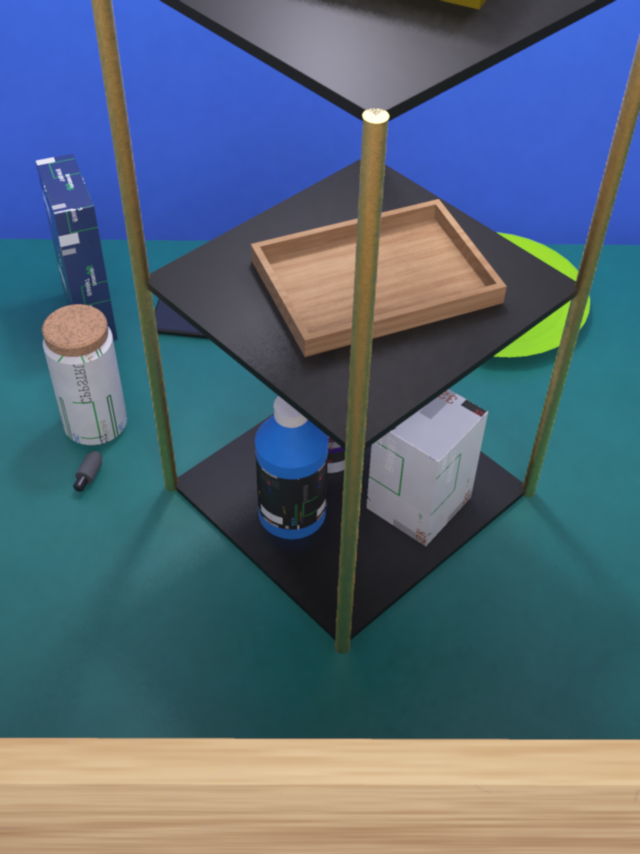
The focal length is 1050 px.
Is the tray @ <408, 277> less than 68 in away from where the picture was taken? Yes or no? yes
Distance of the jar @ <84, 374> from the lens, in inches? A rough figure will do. It's about 39 in away.
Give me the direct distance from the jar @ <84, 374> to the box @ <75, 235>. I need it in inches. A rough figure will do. approx 6 in
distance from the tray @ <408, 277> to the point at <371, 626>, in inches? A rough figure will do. Looks like 12 in.
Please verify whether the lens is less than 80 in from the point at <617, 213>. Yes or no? yes
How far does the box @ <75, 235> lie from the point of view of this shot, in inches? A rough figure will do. Approximately 42 in.
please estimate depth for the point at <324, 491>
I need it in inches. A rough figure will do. Maybe 38 in.
